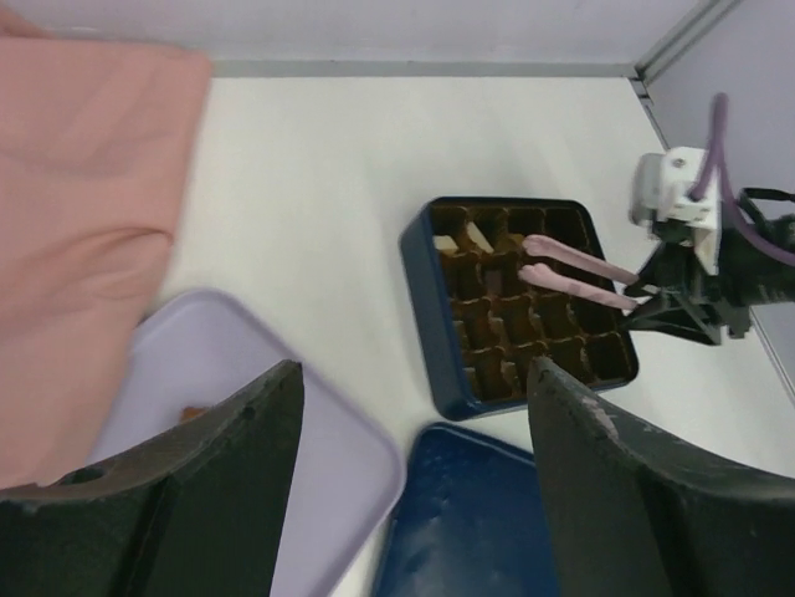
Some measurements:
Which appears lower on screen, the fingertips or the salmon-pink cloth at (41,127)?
the fingertips

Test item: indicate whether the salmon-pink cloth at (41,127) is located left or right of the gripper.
left

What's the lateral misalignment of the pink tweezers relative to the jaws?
right 9.4 centimetres

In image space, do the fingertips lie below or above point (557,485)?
above

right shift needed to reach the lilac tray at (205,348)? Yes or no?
no

